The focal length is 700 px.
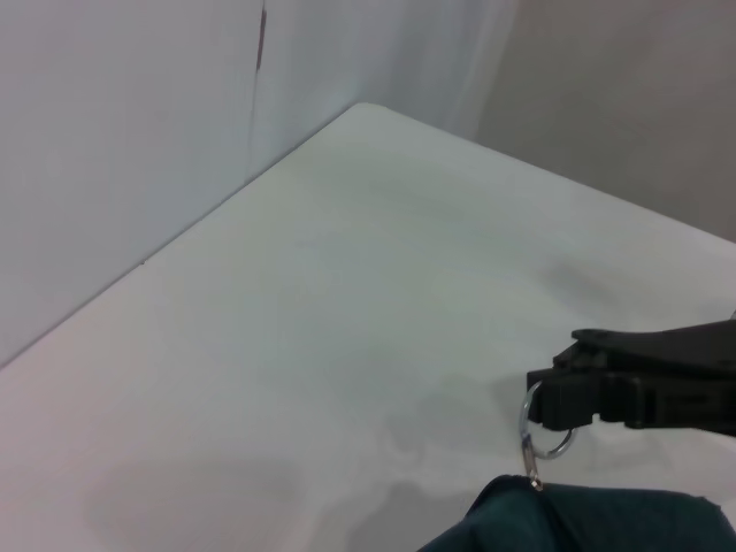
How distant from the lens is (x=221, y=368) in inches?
17.05

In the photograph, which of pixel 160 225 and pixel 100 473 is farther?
pixel 160 225

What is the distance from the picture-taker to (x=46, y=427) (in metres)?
0.38

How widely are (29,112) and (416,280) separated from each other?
0.30 m

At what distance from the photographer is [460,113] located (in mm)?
1287

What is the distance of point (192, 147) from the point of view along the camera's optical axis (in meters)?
0.48

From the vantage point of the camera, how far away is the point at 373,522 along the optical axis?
37.7cm

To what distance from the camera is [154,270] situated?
0.48m

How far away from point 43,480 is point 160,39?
24.2cm

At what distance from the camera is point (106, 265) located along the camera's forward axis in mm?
445

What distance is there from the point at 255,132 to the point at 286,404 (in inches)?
9.26

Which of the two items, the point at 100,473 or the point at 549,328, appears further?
the point at 549,328

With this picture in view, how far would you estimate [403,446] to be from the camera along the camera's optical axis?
419 mm

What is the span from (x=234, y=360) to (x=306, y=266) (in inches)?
4.38

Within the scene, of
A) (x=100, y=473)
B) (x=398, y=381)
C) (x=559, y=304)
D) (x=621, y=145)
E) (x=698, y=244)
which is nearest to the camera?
(x=100, y=473)

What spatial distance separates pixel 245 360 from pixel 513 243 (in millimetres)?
278

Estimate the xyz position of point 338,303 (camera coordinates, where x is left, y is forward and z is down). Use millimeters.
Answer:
(16, 503, 17)

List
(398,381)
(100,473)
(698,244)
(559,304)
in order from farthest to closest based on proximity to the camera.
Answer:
(698,244)
(559,304)
(398,381)
(100,473)

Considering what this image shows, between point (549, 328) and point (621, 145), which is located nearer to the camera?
point (549, 328)

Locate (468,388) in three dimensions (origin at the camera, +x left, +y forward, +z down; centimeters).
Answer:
(-7.2, 46.7, 7.3)

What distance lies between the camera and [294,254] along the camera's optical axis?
532mm

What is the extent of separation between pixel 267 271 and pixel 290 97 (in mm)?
164

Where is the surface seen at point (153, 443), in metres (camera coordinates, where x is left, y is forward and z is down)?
(0.113, 0.383, 0.089)
